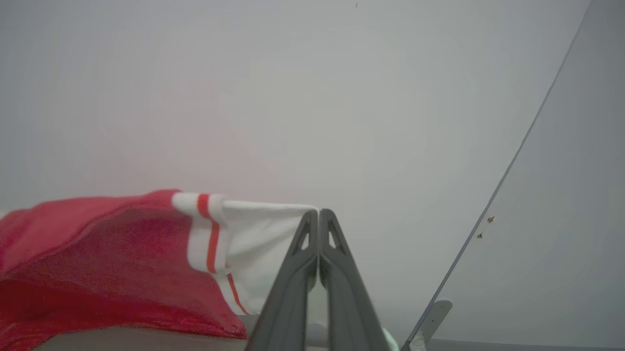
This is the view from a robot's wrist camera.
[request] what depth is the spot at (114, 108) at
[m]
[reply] 0.265
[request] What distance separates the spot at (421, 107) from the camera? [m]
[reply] 0.283
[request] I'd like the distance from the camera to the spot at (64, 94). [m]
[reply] 0.256
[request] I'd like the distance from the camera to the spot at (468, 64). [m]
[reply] 0.270
